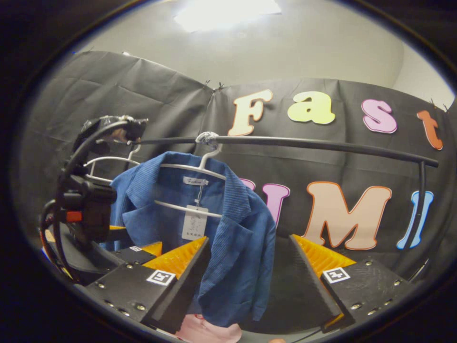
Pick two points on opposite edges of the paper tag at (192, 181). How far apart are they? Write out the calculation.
Physical size ≈ 5.4 cm
Edges: (183, 180), (208, 183)
Apparent size = √((208 − 183)² + (183 − 180)²) = 25 px
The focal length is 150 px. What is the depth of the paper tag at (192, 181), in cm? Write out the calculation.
Distance = focal length × physical size ÷ apparent size = 150 × 5.4 ÷ 25 = 32.4 cm
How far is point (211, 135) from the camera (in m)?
0.326
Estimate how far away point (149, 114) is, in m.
0.687
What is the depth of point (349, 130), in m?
0.588
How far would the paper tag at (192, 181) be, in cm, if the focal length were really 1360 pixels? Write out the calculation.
Distance = focal length × physical size ÷ apparent size = 1360 × 5.4 ÷ 25 = 293.8 cm
